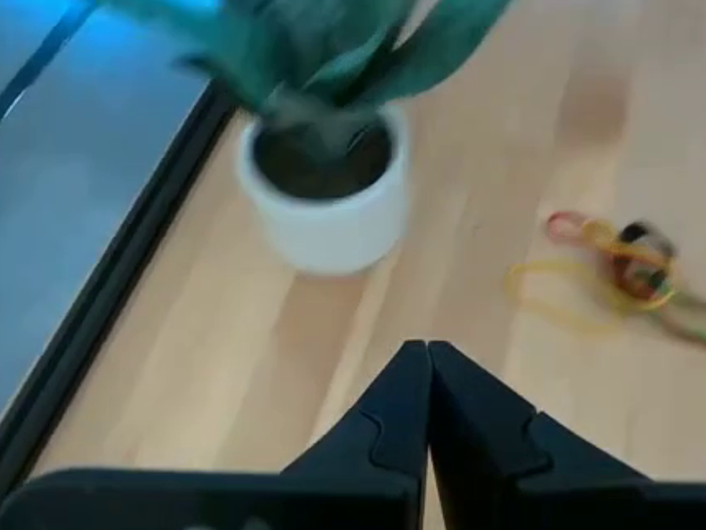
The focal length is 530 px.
Input: How far back from the lens is the surface at (353, 135) (millimeters)? Just the number.
Output: 282
Input: Note to self: check how much farther the surface at (680, 0) is from the camera than the surface at (433, 180). I need it in millimeters. Just the number.
Output: 70
Input: Tell me the distance between the camera and the surface at (283, 328). I need it in millimeters. Just the number.
Output: 333
Input: In this picture, how far from the camera is the surface at (338, 407) (millimeters)? Just the number.
Output: 307
